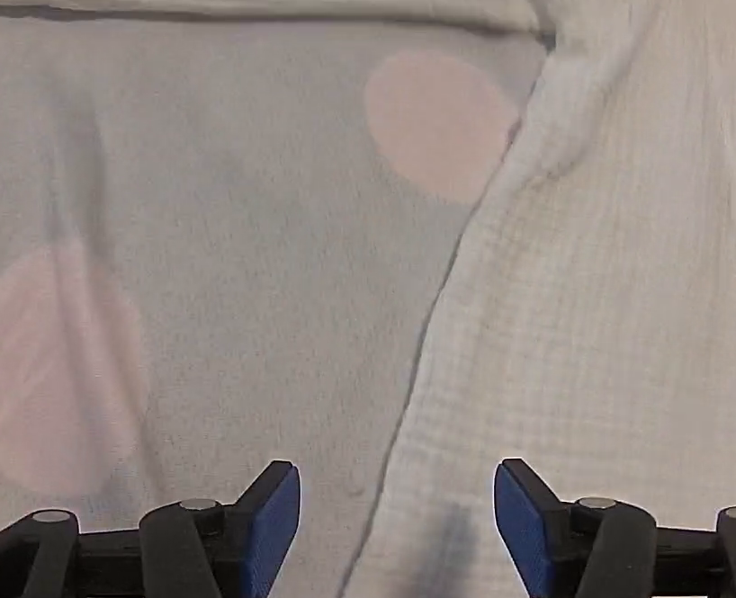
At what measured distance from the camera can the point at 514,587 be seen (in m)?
0.181

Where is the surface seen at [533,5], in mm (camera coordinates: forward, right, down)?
(295, 78, -142)

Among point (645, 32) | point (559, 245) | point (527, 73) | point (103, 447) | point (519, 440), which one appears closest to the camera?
point (103, 447)

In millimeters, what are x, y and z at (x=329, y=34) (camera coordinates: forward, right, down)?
(258, -16, -107)

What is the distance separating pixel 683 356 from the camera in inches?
8.94

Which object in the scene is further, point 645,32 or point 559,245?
point 645,32

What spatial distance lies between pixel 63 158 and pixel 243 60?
7.8 centimetres

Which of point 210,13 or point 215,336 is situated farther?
point 210,13

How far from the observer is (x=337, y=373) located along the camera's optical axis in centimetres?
19.9

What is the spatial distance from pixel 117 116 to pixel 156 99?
0.051ft

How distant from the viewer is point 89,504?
0.167 meters

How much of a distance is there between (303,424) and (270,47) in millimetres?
148

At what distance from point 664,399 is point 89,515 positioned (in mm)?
189

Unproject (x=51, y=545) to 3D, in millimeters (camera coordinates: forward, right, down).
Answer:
(85, -46, 35)

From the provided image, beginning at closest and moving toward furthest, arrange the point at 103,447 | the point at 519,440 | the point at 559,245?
the point at 103,447 → the point at 519,440 → the point at 559,245

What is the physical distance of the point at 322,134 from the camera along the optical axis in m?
0.235

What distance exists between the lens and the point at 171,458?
177 mm

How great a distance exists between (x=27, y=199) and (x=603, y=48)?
26.0 cm

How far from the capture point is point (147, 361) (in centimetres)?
18.7

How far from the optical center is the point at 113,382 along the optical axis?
0.182 m

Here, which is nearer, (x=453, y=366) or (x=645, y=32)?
(x=453, y=366)

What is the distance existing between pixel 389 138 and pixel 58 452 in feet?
0.508

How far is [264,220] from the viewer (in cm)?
21.5
